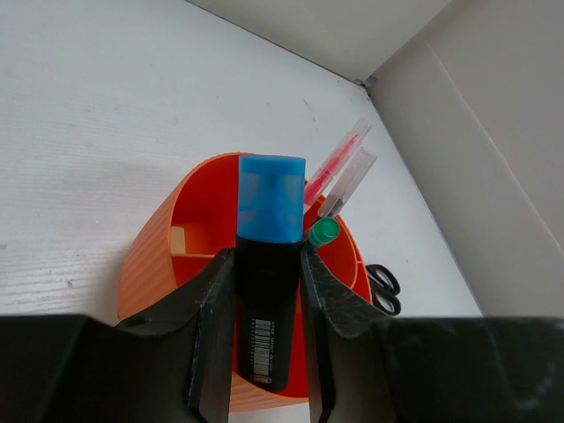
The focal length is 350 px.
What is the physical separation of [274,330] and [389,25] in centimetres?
67.9

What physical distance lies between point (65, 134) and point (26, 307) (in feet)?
0.42

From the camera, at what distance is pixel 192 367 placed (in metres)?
0.06

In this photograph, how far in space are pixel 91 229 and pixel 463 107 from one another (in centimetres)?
70.3

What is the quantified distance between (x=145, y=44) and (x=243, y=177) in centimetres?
30.5

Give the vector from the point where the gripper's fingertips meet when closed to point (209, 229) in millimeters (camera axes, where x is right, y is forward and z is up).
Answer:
(-51, 114, 6)

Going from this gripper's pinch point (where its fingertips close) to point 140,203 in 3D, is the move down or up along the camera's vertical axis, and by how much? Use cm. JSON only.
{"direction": "up", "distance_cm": 2.6}

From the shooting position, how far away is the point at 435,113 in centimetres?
72.1

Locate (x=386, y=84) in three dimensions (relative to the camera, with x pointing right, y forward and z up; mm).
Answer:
(237, 799, 308)

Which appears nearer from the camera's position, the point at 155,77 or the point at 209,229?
the point at 209,229

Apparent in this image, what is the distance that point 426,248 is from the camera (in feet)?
1.88

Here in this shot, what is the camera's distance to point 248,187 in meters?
0.13

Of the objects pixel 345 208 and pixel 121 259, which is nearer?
pixel 121 259

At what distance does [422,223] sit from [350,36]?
0.37 metres

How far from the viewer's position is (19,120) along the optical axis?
23.1cm

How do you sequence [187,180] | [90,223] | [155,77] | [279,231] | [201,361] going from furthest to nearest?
[155,77], [90,223], [187,180], [279,231], [201,361]

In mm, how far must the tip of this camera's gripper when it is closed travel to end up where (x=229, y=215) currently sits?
115

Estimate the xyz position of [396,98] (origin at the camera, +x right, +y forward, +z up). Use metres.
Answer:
(0.254, 0.782, 0.269)

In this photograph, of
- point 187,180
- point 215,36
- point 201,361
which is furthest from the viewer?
point 215,36

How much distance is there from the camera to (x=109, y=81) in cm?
29.9

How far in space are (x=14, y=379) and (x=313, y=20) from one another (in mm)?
646

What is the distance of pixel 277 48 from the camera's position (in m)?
0.56

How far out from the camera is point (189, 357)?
0.202ft

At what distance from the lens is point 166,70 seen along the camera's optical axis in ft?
1.16

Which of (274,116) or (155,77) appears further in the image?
(274,116)

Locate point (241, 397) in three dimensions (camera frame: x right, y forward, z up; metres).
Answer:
(-0.020, 0.155, -0.082)

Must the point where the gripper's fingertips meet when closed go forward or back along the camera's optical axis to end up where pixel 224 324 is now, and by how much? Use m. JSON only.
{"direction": "back", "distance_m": 0.053}
